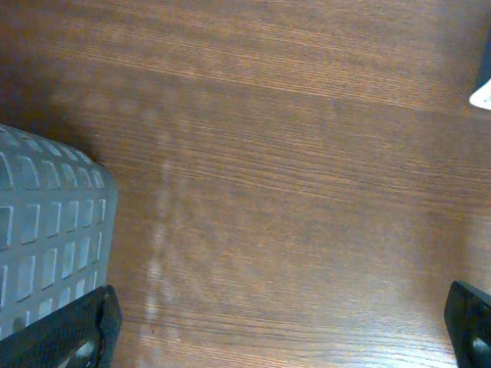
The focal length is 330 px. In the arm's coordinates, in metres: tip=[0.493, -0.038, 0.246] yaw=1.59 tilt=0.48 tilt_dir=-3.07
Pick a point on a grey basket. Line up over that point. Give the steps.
Grey basket: at (37, 193)
Where the gripper would land: (291, 222)
Error right in the image ≈ -0.159 m
Error up in the image ≈ 0.030 m
Image right, in the arm's axes = (cos(yaw), sin(yaw)) = (cos(1.59), sin(1.59)) = (-0.019, 1.000)
Image up, in the arm's axes = (-sin(yaw), cos(yaw)) = (-1.000, -0.019)
Move = error right * image right + error up * image up = -0.159 * (-0.019, 1.000) + 0.030 * (-1.000, -0.019) = (-0.027, -0.160) m
Target = tip + move = (0.493, -0.038) + (-0.027, -0.160) = (0.466, -0.198) m
Distance to move = sqrt((-0.027)^2 + (-0.160)^2) = 0.162 m
Lined up before moving (within 0.02 m)? 0.162 >= 0.02, so no
